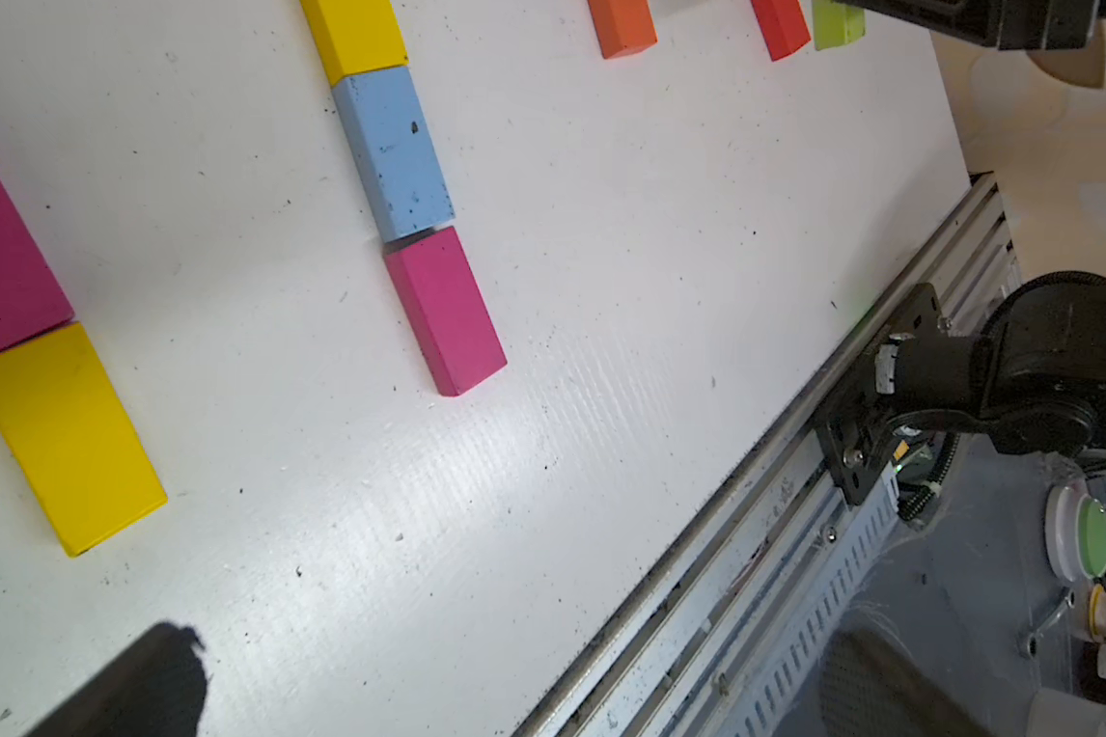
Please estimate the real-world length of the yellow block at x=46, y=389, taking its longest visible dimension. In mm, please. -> ~57 mm
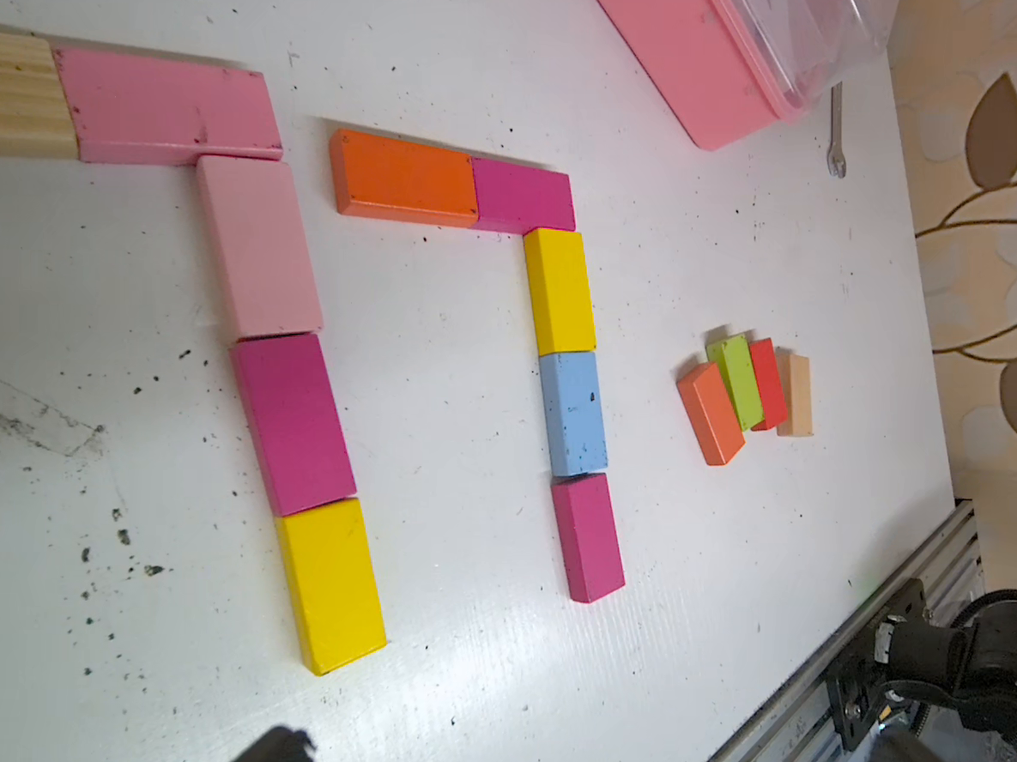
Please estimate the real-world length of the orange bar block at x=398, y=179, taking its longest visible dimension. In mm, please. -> ~61 mm
